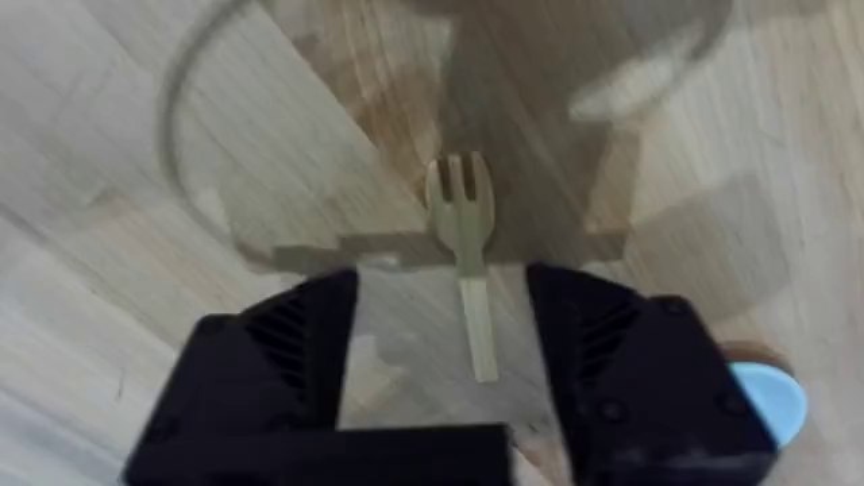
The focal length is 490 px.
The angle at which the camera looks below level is 59 deg.
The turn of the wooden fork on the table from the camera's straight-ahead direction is 13 deg.
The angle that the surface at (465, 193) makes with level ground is 6 deg.
